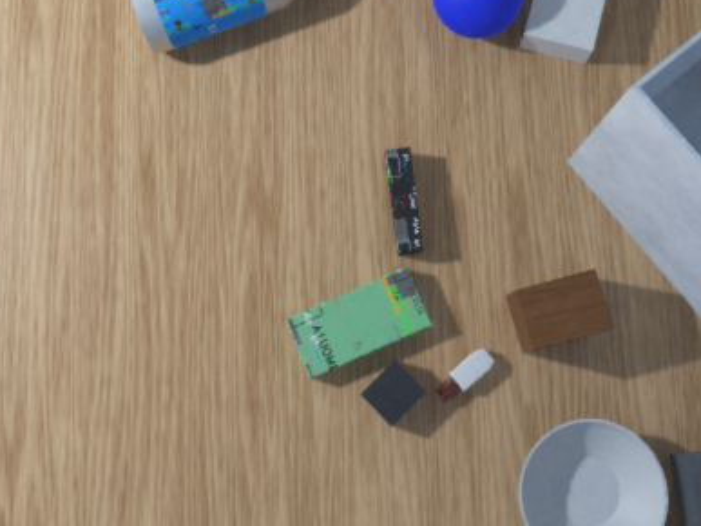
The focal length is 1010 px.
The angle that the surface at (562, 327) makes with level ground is 0 degrees.
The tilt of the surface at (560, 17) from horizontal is 0 degrees.
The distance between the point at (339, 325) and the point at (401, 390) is 62 mm.
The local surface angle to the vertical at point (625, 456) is 49 degrees.
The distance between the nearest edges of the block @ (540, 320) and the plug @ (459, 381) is 22 mm.
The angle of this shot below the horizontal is 83 degrees.
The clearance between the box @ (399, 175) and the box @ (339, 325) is 10 mm.
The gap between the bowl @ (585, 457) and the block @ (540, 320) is 52 mm.
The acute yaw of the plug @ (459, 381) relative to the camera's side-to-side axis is 40 degrees.
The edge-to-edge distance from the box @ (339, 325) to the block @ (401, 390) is 11 mm.
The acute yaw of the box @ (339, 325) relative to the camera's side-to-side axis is 23 degrees.
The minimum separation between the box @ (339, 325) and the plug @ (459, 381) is 33 mm.
